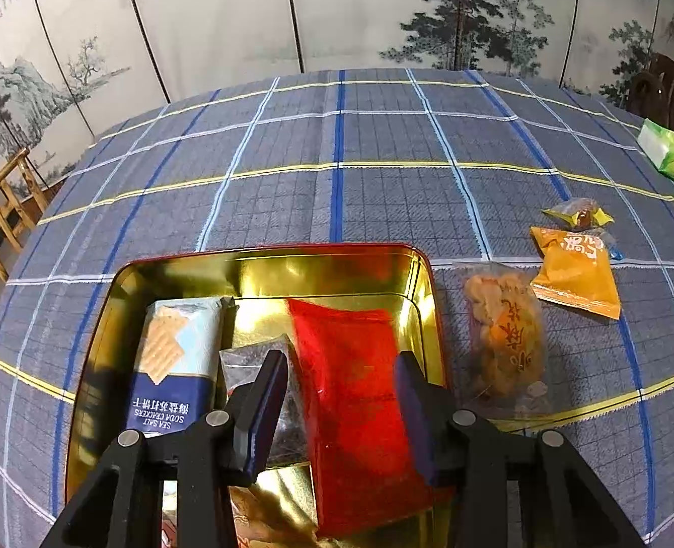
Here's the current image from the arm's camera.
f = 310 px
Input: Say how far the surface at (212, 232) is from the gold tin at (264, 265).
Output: about 97 millimeters
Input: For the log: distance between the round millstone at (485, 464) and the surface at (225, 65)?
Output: There isn't a round millstone in this view.
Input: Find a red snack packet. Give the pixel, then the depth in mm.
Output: (354, 406), 119 millimeters
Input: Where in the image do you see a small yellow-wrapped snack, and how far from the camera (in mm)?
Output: (578, 215), 181 millimeters
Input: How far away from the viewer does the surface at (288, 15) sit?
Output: about 674 millimeters
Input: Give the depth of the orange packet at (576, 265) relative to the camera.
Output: about 152 millimeters
